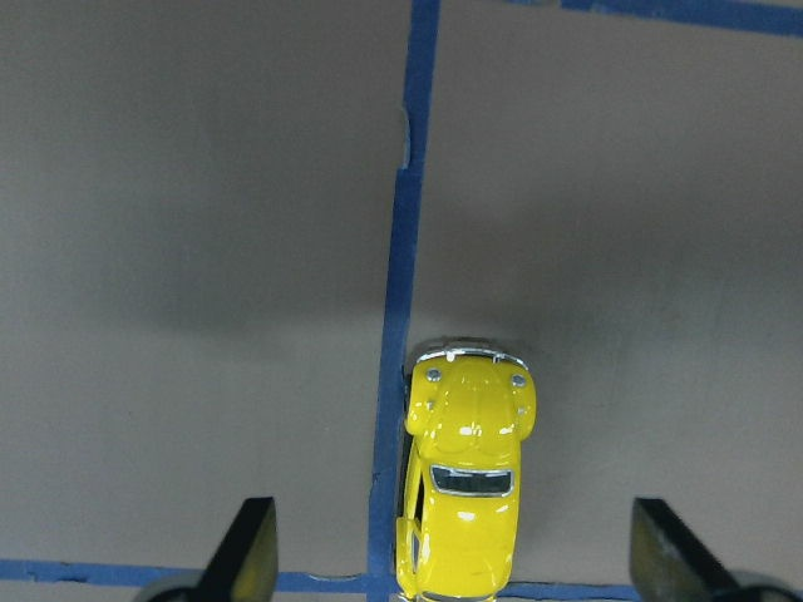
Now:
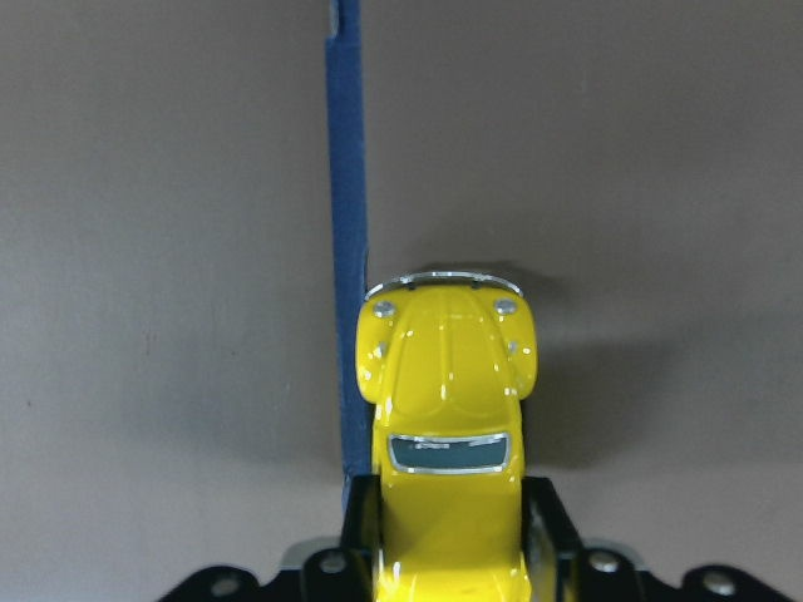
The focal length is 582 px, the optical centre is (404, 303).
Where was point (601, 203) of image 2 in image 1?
[580, 307]
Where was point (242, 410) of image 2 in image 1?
[300, 430]
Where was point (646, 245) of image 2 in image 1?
[607, 338]
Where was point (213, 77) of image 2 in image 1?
[308, 185]
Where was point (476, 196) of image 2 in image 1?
[493, 293]
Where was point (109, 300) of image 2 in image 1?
[205, 341]
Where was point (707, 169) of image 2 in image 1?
[655, 291]
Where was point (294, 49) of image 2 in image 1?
[372, 173]
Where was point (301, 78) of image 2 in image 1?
[375, 195]
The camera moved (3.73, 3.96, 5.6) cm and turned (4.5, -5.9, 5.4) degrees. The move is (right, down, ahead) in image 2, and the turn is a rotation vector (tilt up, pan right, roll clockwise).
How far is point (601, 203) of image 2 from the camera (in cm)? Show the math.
In image 1: (580, 307)
Lens distortion: small
Corrected for the turn = (580, 307) rotated by (-4.5, 5.9, -5.4) degrees = (650, 334)
Parallax in y = 334 - 203 = 131 px
Pixels from centre = 334 - 303 = 31 px
Depth = (focal length * move down - pixels from centre * move ahead) / parallax = (582 * 3.96 - 31 * 5.6) / 131 = (2304.72 - 173.6) / 131 = 2131.12 / 131 = 16.3 cm
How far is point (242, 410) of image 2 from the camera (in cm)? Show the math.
In image 1: (300, 430)
Lens distortion: small
Corrected for the turn = (300, 430) rotated by (-4.5, 5.9, -5.4) degrees = (374, 484)
Parallax in x = 374 - 242 = 132 px
Pixels from centre = 374 - 404 = -30 px
Depth = (focal length * move right - pixels from centre * move ahead) / parallax = (582 * 3.73 - (-30) * 5.6) / 132 = (2170.86 - (-168)) / 132 = 2338.86 / 132 = 17.7 cm
